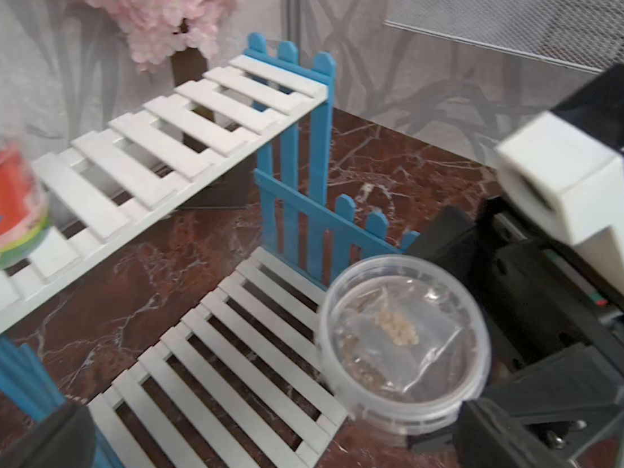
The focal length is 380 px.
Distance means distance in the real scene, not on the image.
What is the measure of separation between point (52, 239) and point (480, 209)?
23.6 cm

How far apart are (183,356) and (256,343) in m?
0.084

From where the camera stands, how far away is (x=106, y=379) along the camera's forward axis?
1.399 feet

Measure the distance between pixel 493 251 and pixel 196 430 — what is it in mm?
322

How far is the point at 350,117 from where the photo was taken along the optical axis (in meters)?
0.799

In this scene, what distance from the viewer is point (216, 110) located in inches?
11.15

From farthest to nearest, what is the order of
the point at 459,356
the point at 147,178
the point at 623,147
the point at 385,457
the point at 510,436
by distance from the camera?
1. the point at 385,457
2. the point at 147,178
3. the point at 459,356
4. the point at 623,147
5. the point at 510,436

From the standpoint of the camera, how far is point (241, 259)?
1.796 feet

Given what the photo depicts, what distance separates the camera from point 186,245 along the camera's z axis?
561 millimetres

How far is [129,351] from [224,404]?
0.142m

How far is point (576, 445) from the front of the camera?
17.8 centimetres

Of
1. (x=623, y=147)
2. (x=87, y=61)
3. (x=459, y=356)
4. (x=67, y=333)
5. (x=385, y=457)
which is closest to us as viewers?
(x=623, y=147)

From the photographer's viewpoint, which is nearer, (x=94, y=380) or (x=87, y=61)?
(x=94, y=380)

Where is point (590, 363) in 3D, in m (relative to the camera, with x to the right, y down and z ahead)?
(0.102, 0.044, 0.156)

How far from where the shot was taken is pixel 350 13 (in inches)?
30.01

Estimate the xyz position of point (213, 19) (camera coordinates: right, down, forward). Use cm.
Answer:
(-12.1, -24.7, 44.1)

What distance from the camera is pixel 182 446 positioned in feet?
1.223

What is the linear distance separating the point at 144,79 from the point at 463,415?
2.253 feet

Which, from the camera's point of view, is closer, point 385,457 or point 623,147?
point 623,147

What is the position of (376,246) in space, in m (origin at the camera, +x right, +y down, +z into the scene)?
(0.061, 0.011, 0.384)

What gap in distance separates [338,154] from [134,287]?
41.5 centimetres

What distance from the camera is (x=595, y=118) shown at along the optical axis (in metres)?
0.125

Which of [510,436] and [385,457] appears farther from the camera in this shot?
[385,457]
